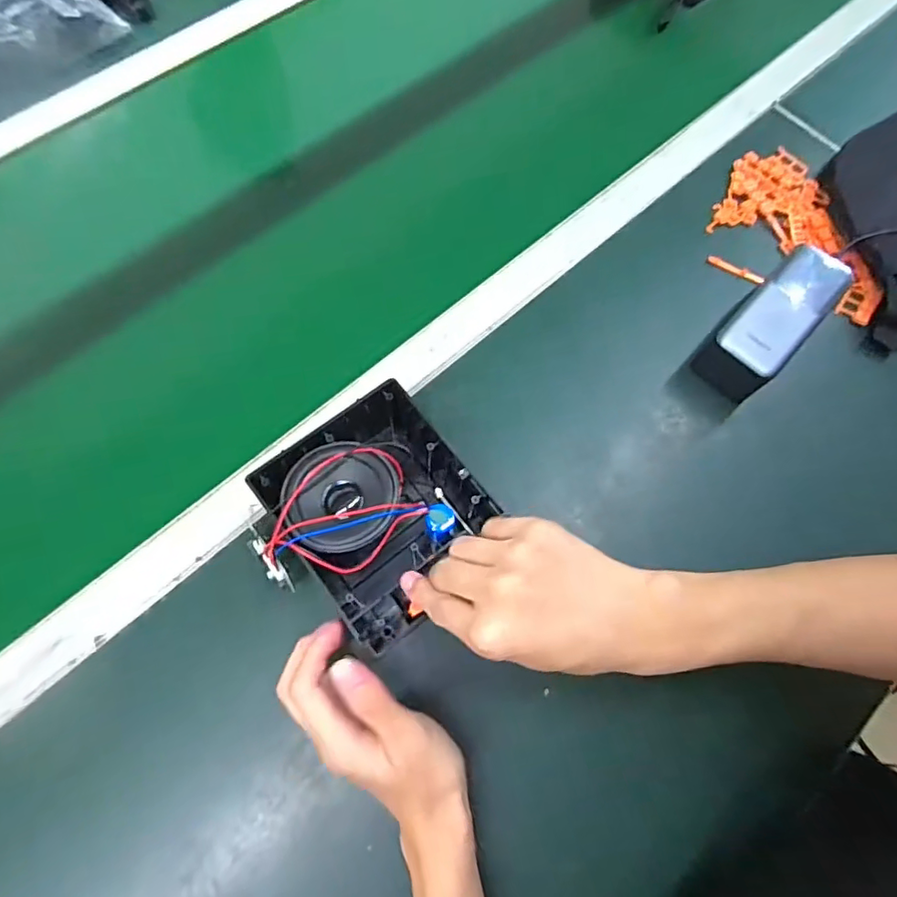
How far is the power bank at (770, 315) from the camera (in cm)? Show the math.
Edges: (835, 256), (712, 388)
Real span ≈ 14.5 cm
Span in pixels = √((835 - 712)² + (388 - 256)²) = 180 px
Focal length ≈ 560 px
Distance = focal length × real span / span in pixels = 560 × 14.5 / 180 = 45.1 cm
